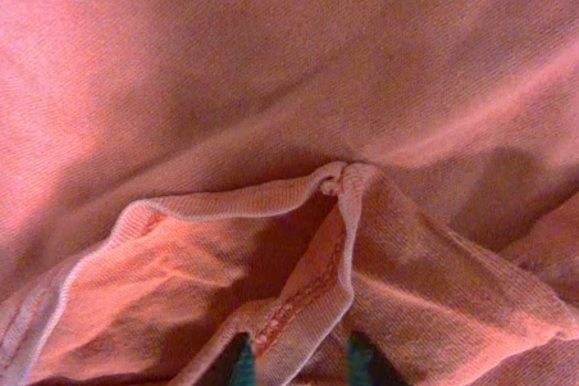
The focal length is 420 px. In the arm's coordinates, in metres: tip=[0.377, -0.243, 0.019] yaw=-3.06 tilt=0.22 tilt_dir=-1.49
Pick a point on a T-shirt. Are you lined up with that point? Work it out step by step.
T-shirt: pixel (317, 194)
Spot straight below the gripper: (300, 349)
Offset right in the picture ≈ 0.004 m
Offset up in the picture ≈ 0.035 m
Picture right, in the arm's axes = (cos(yaw), sin(yaw)) = (cos(-3.06), sin(-3.06)) = (-0.997, -0.082)
Picture up, in the arm's axes = (-sin(yaw), cos(yaw)) = (0.082, -0.997)
Move = offset right · picture right + offset up · picture up = 0.004 · (-0.997, -0.082) + 0.035 · (0.082, -0.997) = (-0.001, -0.035) m
Goal = tip + move = (0.377, -0.243) + (-0.001, -0.035) = (0.376, -0.278) m
Distance to move = √((-0.001)² + (-0.035)²) = 0.035 m
Lined up (within 0.02 m)? 0.035 ≥ 0.02, so no
